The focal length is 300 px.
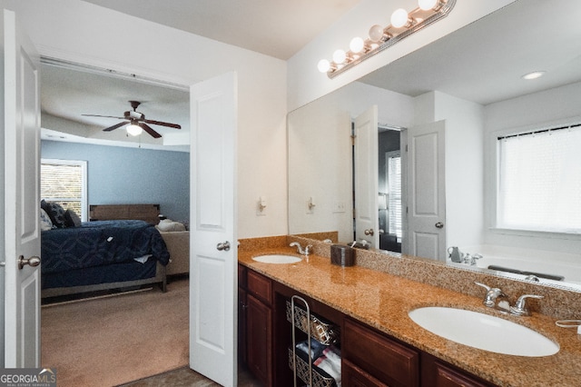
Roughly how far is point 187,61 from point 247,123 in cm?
64

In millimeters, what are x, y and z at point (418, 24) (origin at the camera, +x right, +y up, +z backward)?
(660, 865, -1541)

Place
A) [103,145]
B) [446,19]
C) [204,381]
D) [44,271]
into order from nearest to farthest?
[446,19]
[204,381]
[44,271]
[103,145]

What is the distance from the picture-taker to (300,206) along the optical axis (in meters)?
2.61

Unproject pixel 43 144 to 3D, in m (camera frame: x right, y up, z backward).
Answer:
(-5.00, 0.98, -6.06)

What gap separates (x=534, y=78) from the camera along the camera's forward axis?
117 centimetres

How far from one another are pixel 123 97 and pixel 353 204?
12.7 ft

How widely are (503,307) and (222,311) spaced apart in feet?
4.99

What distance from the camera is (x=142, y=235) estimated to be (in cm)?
386

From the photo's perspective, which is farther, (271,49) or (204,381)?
(271,49)

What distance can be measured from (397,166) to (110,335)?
2786mm

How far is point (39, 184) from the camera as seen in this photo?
1639mm

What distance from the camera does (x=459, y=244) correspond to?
1.42 metres

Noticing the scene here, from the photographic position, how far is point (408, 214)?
1.65 metres

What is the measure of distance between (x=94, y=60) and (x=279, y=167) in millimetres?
1524

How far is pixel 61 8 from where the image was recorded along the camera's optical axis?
72.8 inches

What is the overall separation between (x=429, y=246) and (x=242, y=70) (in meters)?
1.98

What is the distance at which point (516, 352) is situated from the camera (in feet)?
3.21

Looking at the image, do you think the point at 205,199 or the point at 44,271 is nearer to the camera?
the point at 205,199

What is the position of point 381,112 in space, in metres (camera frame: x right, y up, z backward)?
(0.55, 0.49, -1.80)

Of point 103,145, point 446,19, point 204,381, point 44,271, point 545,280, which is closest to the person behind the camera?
point 545,280

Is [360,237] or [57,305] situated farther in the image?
[57,305]

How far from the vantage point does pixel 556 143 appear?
1.09 meters
